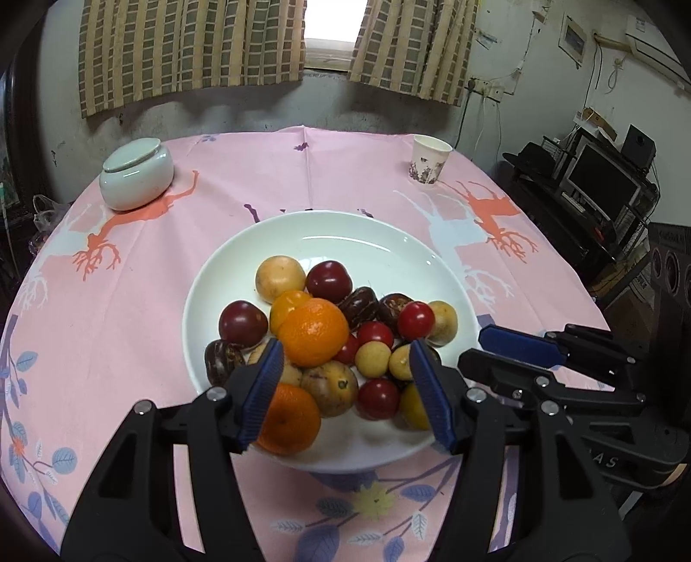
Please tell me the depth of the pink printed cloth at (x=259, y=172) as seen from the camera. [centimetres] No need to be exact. 40 cm
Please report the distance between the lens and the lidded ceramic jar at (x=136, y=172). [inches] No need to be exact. 11 in
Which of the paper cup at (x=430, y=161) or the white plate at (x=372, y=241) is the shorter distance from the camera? the white plate
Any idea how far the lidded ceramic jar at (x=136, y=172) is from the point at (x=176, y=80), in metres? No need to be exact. 0.68 m
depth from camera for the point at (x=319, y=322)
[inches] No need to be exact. 6 in
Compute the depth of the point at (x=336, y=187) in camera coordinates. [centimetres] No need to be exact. 40 cm
